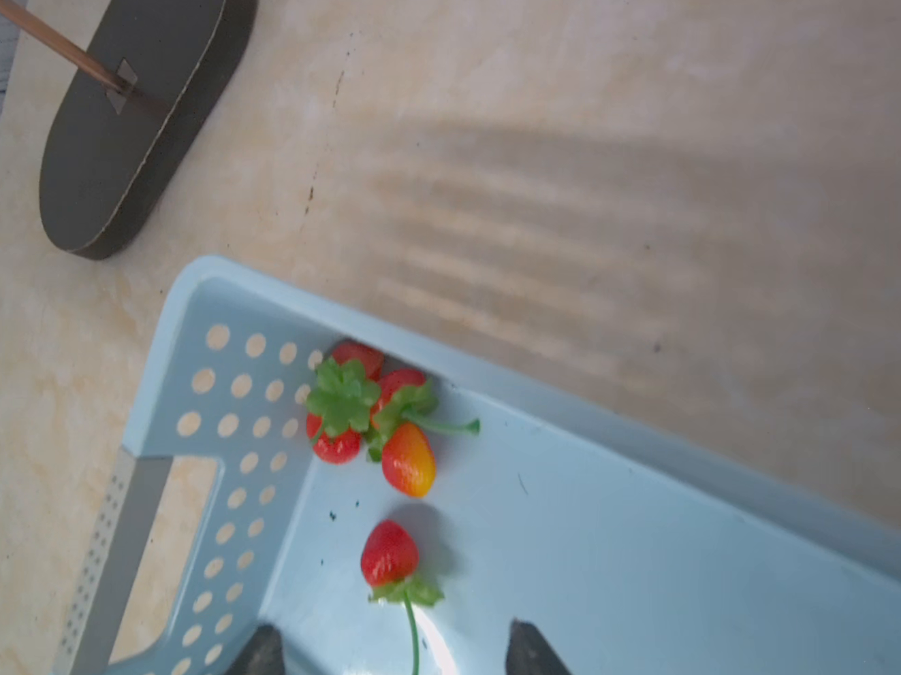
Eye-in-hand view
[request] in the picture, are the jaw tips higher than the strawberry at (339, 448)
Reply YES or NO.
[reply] NO.
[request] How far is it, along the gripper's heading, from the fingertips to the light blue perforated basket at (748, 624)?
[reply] 2.3cm.
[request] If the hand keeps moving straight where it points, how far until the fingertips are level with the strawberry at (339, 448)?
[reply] 8.9cm.
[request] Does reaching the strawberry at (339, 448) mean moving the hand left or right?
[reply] Left.
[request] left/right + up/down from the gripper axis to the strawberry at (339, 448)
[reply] 2.5cm to the left, then 2.3cm down.
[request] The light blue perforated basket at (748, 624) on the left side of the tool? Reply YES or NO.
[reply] NO.
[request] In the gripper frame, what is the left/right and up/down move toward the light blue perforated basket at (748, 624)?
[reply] 9.8cm to the right, then 3.0cm down.
